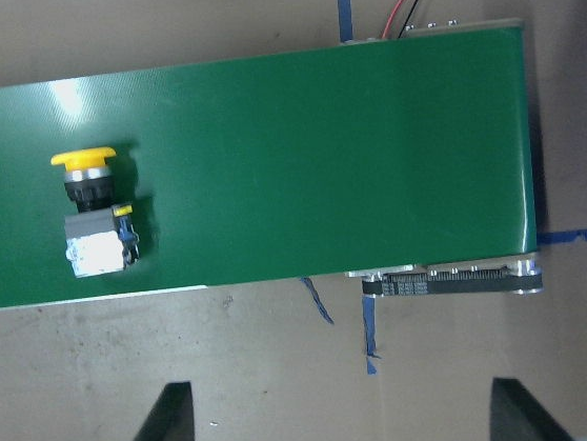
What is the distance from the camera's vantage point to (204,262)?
0.339m

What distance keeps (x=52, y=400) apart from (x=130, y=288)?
0.171 metres

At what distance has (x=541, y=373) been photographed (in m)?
0.412

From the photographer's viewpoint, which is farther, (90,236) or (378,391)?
(378,391)

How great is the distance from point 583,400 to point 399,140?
0.289 meters

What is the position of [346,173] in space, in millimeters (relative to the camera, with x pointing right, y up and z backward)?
(36, 32, -328)

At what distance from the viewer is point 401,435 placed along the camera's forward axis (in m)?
0.422

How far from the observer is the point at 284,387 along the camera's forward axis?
42.2 centimetres

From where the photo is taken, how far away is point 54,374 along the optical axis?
0.429 m

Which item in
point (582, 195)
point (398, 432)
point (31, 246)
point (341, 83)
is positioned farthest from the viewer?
point (398, 432)

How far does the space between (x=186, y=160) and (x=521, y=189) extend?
0.228 meters

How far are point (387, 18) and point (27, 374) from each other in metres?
0.427

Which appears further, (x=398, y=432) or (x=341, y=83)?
(x=398, y=432)

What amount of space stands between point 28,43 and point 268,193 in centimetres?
24.2

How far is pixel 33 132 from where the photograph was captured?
33.5cm

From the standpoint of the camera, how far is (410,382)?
1.368ft

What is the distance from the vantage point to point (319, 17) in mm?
384

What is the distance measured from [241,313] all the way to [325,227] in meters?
0.130

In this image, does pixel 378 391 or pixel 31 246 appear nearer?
pixel 31 246

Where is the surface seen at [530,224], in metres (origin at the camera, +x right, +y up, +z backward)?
(0.162, -0.003, -0.327)

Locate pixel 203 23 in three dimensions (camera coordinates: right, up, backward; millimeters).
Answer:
(-72, 158, -389)

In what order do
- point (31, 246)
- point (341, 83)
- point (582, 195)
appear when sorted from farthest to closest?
point (582, 195) > point (31, 246) > point (341, 83)

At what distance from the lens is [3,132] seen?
33.6 cm
